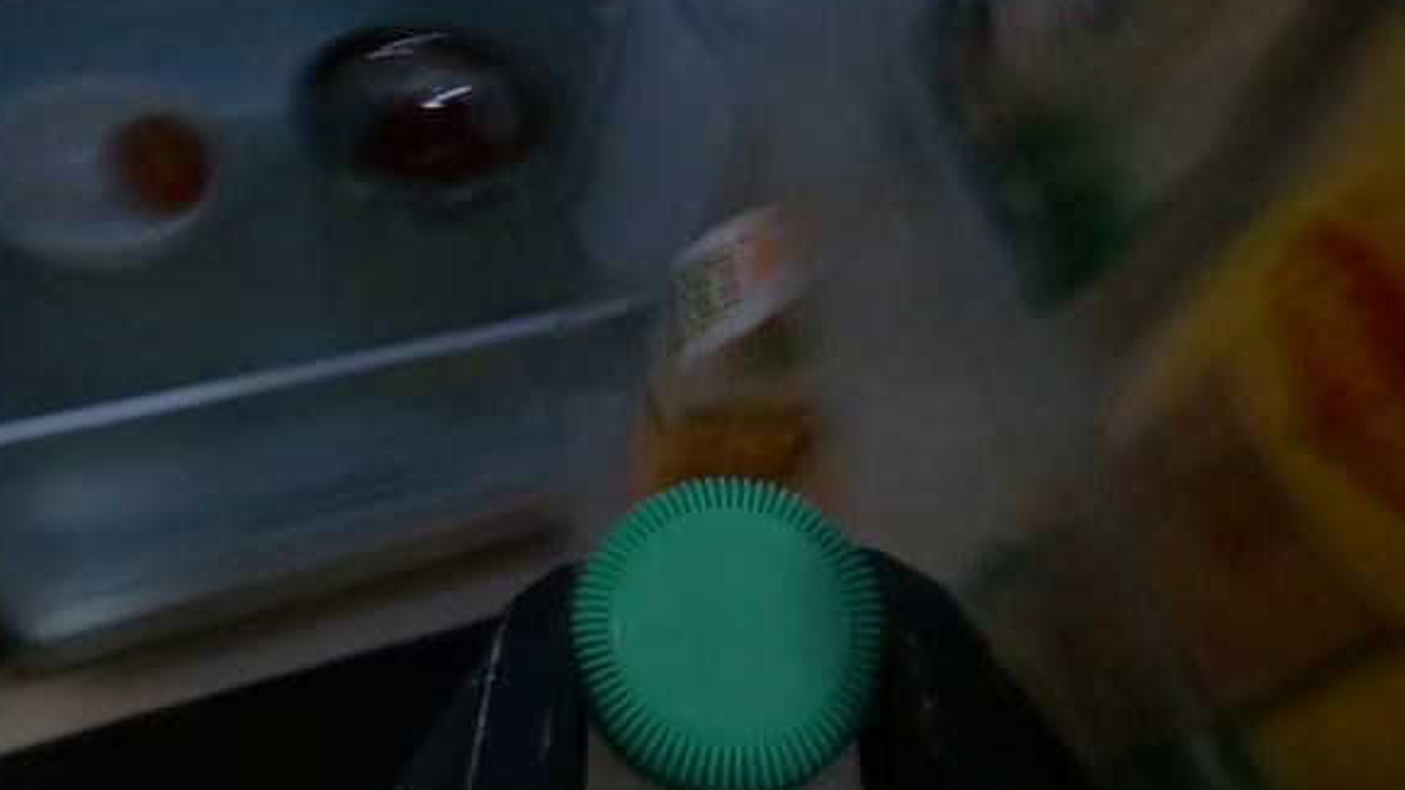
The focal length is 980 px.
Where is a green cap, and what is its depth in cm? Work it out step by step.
Pixel: (728, 606)
Endpoints: (574, 639), (881, 639)
Span in pixels = 881 - 574 = 307 px
Actual span: about 2.8 cm
Depth = focal length * actual span / span in pixels = 980 * 2.8 / 307 = 8.9 cm
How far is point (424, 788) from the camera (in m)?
0.075
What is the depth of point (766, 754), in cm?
8.5
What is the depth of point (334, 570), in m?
0.822
